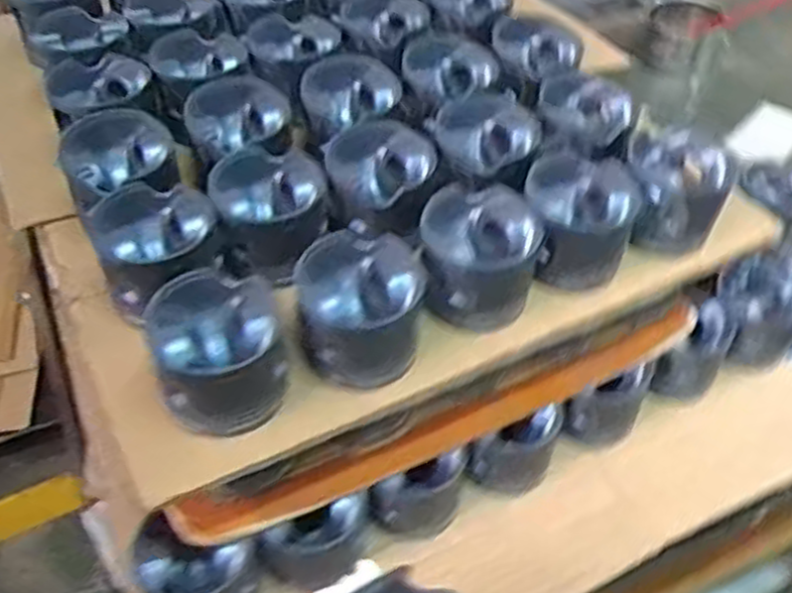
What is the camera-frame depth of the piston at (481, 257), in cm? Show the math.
Edge pixels: (493, 184), (493, 330)
True size across the view ~ 11.4 cm
Size in pixels = 330 - 184 = 146 px
Focal length ~ 790 px
Depth = focal length * true size / size in pixels = 790 * 11.4 / 146 = 61.7 cm
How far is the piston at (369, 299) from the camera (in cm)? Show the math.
Edge pixels: (350, 228), (351, 387)
True size across the view ~ 11.7 cm
Size in pixels = sqrt((351 - 350)**2 + (387 - 228)**2) = 159 px
Depth = focal length * true size / size in pixels = 790 * 11.7 / 159 = 58.1 cm
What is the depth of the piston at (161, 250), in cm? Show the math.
Edge pixels: (108, 283), (212, 201)
True size across the view ~ 10.1 cm
Size in pixels = sqrt((212 - 108)**2 + (283 - 201)**2) = 132 px
Depth = focal length * true size / size in pixels = 790 * 10.1 / 132 = 60.4 cm
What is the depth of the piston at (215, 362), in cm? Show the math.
Edge pixels: (215, 268), (215, 436)
True size across the view ~ 11.6 cm
Size in pixels = 436 - 268 = 168 px
Depth = focal length * true size / size in pixels = 790 * 11.6 / 168 = 54.5 cm
